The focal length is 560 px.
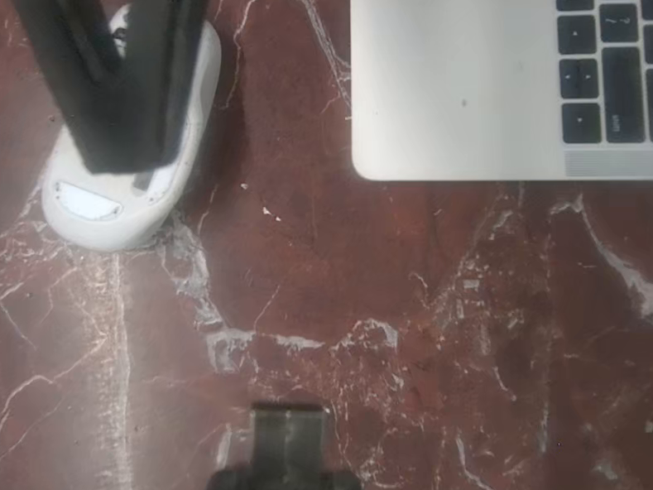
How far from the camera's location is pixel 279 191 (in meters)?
0.263

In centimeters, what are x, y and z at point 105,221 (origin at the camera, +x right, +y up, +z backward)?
(-9.3, 1.0, -22.6)

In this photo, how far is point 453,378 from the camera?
265mm

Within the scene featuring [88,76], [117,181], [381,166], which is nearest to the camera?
[88,76]

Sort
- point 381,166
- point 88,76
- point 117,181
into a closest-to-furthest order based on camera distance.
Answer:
point 88,76
point 117,181
point 381,166

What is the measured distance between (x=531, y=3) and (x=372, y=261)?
0.132 metres

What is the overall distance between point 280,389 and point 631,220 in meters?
0.174

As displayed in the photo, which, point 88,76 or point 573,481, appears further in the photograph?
point 573,481

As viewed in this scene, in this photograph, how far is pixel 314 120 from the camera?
0.865 feet

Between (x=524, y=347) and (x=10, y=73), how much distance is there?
0.276 metres

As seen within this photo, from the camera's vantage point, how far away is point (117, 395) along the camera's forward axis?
26.3cm

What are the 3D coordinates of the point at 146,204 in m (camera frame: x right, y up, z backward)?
(-0.076, 0.016, -0.225)

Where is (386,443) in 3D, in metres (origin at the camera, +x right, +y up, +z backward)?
(0.025, -0.081, -0.265)

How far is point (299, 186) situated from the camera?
0.865 feet

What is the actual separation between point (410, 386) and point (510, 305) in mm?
57

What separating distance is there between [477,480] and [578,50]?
185 mm

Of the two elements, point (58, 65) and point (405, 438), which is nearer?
point (58, 65)

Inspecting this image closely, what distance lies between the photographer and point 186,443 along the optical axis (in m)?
0.263

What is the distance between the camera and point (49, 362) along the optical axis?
26.3cm

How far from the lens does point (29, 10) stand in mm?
89

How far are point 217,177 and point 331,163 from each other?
0.181 ft

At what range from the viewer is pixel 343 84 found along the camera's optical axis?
0.264 m
